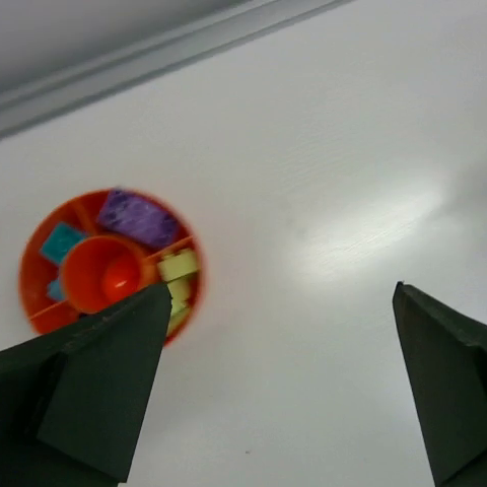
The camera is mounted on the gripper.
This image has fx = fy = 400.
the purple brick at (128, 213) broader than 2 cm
yes
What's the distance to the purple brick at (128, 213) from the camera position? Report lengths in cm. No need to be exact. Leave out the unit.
33
